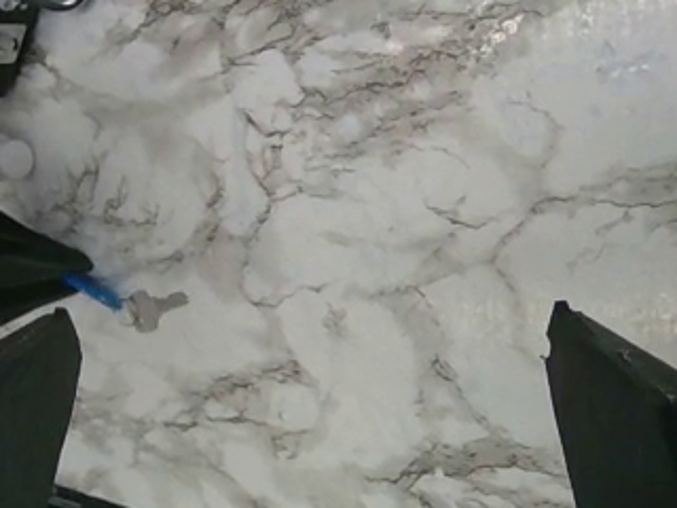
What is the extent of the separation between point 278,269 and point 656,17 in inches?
8.58

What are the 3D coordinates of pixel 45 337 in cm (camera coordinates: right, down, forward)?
(-4.7, 1.3, 13.4)

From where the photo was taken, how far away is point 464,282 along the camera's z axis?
35.9 centimetres

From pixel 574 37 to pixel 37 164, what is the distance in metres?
0.36

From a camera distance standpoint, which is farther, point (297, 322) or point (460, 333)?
point (297, 322)

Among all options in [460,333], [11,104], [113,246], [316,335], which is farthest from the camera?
[11,104]

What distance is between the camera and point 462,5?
0.33 metres

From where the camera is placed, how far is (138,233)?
488 millimetres

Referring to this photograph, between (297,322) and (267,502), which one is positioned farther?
(267,502)

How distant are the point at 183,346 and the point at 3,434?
1.220ft

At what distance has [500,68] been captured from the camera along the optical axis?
1.073 ft

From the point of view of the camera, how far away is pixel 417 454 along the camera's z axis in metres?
0.40

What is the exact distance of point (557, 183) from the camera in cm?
32.3

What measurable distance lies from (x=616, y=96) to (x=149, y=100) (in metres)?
0.26

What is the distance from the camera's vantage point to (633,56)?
0.29 metres

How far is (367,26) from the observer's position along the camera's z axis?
361mm

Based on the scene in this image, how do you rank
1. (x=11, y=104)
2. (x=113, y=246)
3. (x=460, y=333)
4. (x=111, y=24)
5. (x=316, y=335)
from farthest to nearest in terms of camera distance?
(x=11, y=104)
(x=113, y=246)
(x=111, y=24)
(x=316, y=335)
(x=460, y=333)

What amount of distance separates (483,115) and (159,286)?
0.23m

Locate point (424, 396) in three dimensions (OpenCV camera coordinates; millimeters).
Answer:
(40, 66, 386)

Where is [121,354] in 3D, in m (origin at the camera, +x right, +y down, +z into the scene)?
(-0.136, 0.063, 0.524)

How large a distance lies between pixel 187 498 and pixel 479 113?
1.016 ft

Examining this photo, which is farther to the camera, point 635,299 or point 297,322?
point 297,322

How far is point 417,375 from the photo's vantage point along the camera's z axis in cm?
38.6
